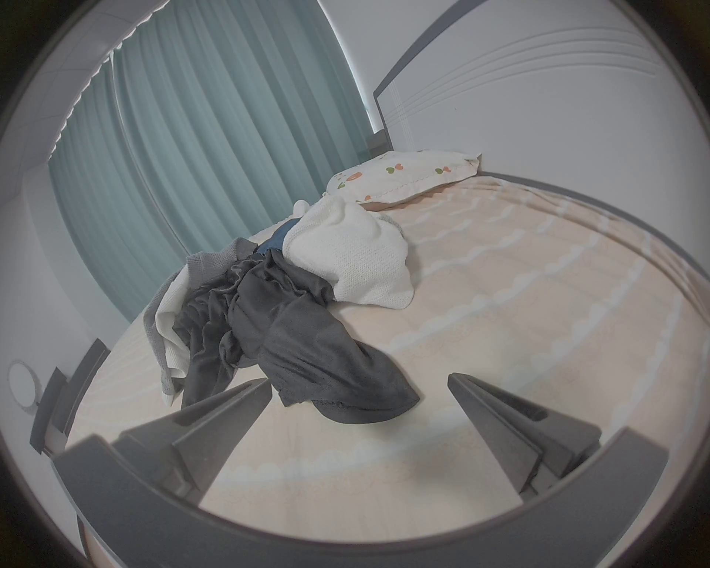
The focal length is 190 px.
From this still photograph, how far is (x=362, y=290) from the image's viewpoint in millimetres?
205

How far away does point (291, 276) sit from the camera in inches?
8.96

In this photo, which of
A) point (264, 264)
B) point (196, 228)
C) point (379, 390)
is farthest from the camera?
point (196, 228)

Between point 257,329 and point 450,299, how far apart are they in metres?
0.21

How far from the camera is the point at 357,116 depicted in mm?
1046

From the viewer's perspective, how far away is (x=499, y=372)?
4.53 inches

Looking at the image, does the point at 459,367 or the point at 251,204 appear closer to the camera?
the point at 459,367

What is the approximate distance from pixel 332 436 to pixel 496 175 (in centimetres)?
57.8

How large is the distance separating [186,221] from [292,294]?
5.453 feet

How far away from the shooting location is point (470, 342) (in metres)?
0.14

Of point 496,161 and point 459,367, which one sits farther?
point 496,161

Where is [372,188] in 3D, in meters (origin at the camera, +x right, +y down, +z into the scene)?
(0.048, -0.241, 0.454)

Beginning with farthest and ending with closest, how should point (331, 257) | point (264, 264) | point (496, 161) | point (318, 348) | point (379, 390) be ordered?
1. point (496, 161)
2. point (264, 264)
3. point (331, 257)
4. point (318, 348)
5. point (379, 390)

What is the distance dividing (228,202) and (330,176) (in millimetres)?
778

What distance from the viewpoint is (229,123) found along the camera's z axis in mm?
901

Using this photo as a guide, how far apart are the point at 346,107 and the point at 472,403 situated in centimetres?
156.4

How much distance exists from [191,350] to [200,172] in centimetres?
148.9

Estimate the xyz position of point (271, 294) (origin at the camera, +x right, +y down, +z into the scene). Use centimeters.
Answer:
(-9.9, 1.3, 22.0)

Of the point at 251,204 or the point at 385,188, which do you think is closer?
the point at 385,188

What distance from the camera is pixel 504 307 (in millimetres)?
153

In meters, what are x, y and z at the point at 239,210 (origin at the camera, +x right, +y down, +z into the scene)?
(-0.847, -0.549, 1.242)

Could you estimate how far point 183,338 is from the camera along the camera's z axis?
0.728 ft

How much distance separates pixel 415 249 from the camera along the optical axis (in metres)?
0.28
